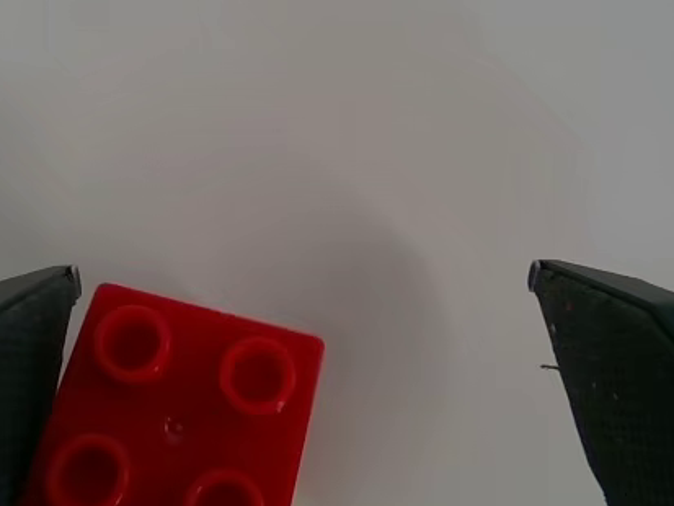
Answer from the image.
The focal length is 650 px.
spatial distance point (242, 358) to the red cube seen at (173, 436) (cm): 1.3
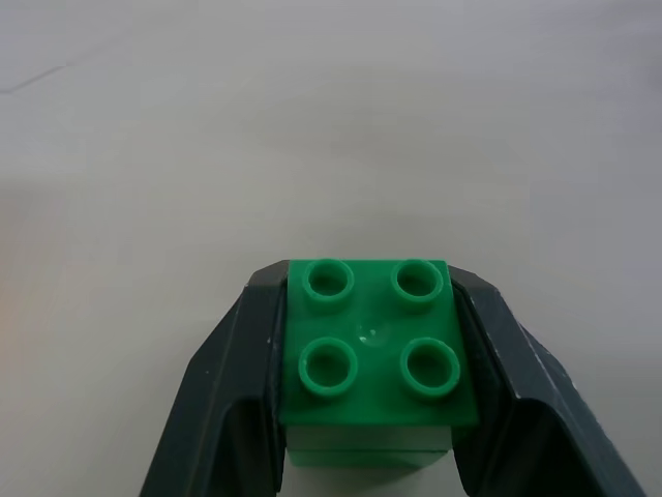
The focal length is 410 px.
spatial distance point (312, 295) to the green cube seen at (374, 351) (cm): 1.5
